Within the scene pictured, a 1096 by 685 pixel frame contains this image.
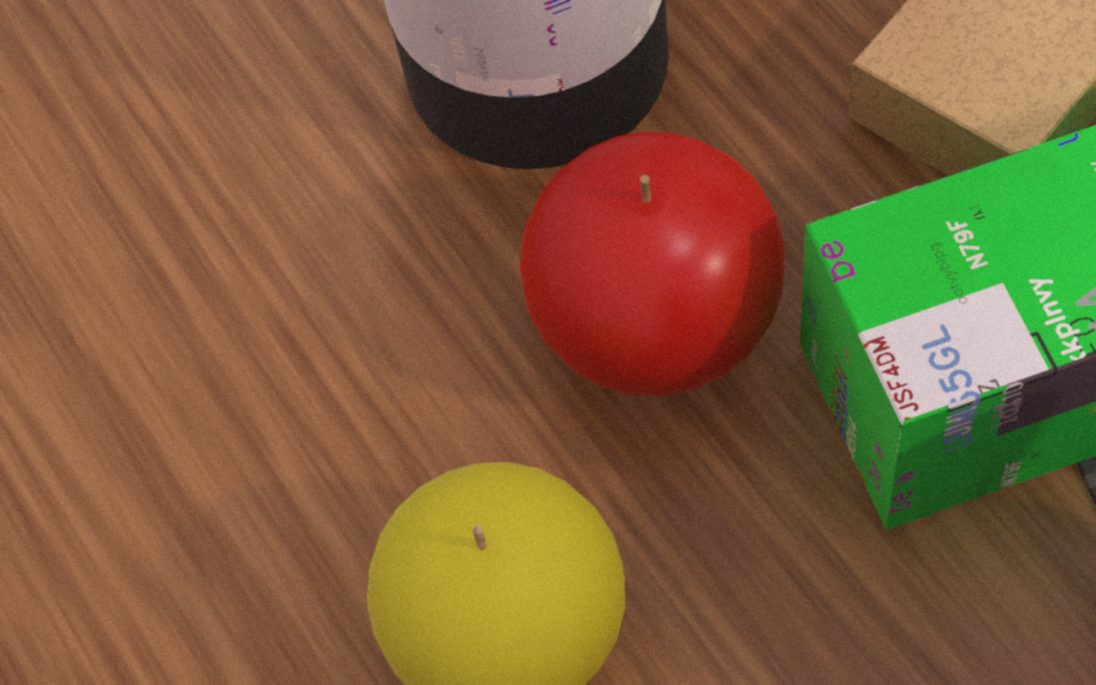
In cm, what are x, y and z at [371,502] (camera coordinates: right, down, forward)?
(-5.2, 4.7, 58.5)

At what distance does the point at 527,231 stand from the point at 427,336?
6.2cm

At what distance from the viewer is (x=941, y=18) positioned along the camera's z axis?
2.001ft

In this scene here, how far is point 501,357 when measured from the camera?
60.4 centimetres

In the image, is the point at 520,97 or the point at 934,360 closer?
the point at 934,360

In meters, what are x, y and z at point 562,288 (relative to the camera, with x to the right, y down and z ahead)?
(0.004, -0.015, 0.547)

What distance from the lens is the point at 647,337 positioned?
542 mm

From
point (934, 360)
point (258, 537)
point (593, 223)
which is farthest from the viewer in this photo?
point (258, 537)

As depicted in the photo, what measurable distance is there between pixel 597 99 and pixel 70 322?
7.09 inches

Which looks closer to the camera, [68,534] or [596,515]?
[596,515]

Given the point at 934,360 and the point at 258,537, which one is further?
the point at 258,537

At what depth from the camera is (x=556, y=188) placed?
559mm

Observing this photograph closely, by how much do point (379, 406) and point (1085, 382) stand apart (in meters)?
0.209

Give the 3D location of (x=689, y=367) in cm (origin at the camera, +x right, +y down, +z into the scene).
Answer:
(4.0, 0.7, 55.1)

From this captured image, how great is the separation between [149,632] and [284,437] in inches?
2.78

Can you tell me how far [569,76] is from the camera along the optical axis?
595 millimetres

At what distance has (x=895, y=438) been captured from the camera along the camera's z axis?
515 millimetres

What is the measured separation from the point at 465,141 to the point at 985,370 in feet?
0.655

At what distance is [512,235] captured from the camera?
0.624m

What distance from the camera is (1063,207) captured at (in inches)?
20.79

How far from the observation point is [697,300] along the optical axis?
539mm

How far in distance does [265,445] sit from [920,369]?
0.666 ft

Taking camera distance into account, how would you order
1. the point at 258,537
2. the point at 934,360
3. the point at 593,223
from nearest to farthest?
the point at 934,360, the point at 593,223, the point at 258,537
